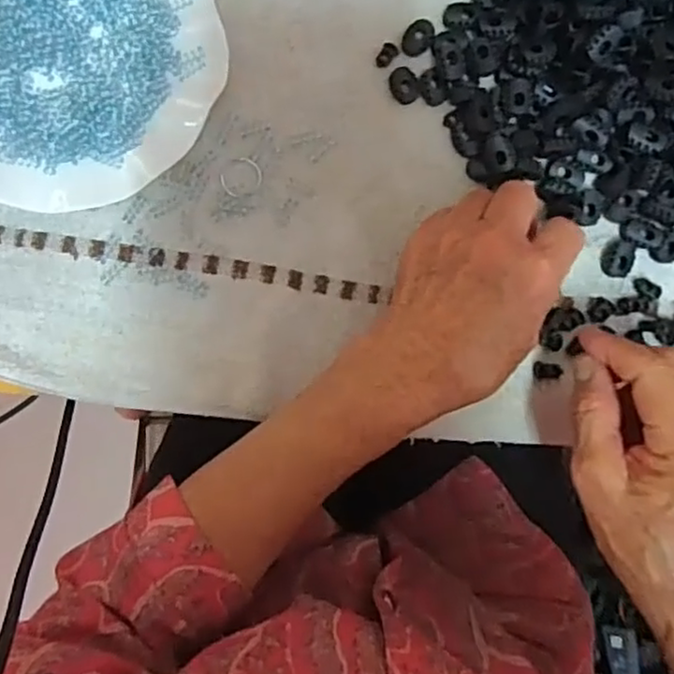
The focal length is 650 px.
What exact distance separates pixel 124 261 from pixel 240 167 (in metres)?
0.09

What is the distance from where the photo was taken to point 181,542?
0.33m

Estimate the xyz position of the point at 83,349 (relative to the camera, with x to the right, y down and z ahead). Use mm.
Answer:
(-154, 6, 385)

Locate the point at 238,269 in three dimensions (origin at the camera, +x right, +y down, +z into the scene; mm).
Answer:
(-62, -44, 390)

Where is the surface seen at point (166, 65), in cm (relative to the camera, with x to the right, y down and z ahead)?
(-10.3, -16.3, 35.9)

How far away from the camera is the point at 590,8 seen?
0.36 meters

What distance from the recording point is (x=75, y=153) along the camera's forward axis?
358 mm

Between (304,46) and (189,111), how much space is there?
8.3 centimetres

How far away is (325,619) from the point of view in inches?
13.56

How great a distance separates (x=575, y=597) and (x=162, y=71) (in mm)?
441

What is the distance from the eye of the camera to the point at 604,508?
1.127ft

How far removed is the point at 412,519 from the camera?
0.48m

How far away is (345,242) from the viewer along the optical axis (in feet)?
1.30

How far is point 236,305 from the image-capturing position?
0.39 meters

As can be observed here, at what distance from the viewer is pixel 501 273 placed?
329 mm

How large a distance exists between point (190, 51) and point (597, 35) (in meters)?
0.23

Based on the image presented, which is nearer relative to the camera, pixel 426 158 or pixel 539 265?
pixel 539 265

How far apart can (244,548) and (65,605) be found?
0.09 metres

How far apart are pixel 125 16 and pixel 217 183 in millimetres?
115

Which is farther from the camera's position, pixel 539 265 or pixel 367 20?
pixel 367 20

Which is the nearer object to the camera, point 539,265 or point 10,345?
point 539,265
